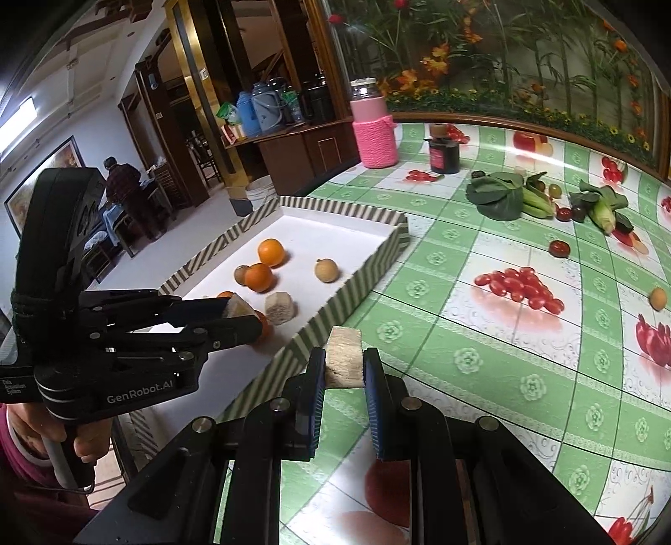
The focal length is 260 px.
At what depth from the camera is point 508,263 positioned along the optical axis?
0.228 m

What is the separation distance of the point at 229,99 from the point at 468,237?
215.3cm

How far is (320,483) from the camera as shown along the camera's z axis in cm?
13.2

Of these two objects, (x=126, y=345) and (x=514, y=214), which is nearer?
(x=126, y=345)

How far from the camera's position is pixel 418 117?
1006 mm

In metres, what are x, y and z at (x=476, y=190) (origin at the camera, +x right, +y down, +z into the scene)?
(0.199, -0.146, 0.326)

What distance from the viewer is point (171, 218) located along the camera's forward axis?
10.181 ft

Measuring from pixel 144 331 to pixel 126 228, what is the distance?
3.914 m

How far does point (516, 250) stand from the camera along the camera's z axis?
237 mm

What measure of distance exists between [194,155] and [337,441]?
15.665 ft

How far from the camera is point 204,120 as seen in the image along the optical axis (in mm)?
1640

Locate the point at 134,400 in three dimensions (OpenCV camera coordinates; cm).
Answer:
(-8.4, 4.6, 7.2)

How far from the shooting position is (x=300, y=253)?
12.25 inches

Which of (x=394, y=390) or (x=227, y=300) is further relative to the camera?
(x=227, y=300)

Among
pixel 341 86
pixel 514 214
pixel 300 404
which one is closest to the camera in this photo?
pixel 300 404

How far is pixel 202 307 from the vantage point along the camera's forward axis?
6.52 inches

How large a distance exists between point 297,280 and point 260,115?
1.541m

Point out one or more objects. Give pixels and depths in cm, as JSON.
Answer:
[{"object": "pale chunk", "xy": [344, 356], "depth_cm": 10.7}]
